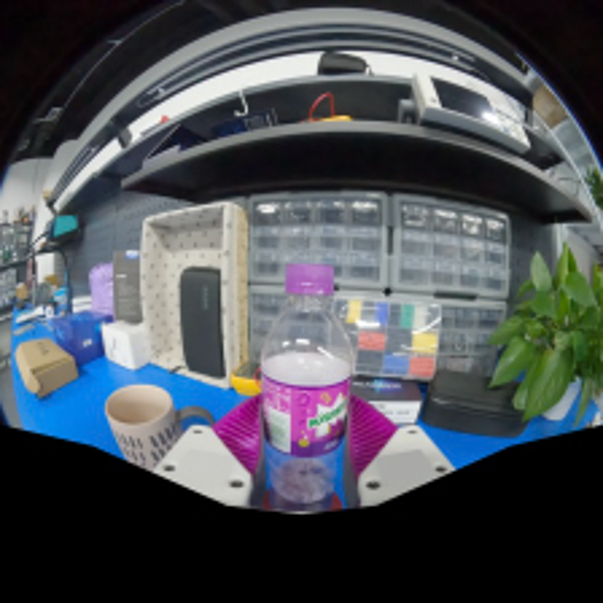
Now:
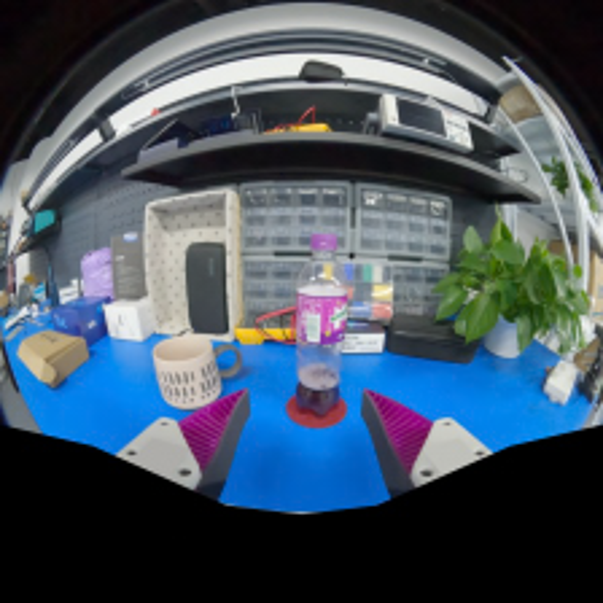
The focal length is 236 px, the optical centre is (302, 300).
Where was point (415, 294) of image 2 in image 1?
[465, 342]
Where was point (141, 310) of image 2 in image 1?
[134, 338]
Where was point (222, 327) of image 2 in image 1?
[218, 370]
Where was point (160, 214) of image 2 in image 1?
[161, 230]
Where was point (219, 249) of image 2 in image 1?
[215, 276]
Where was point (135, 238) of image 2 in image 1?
[136, 255]
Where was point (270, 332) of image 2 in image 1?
hidden
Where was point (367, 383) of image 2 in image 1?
hidden
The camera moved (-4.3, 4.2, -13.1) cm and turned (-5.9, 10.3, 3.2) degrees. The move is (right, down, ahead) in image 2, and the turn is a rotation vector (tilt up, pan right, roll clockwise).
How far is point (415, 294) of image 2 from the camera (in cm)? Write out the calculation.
In image 1: (465, 342)
Lens distortion: too large to triangulate
Depth ≈ 57.6 cm
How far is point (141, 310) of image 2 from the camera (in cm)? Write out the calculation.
In image 1: (134, 338)
Lens distortion: too large to triangulate
Depth ≈ 49.8 cm
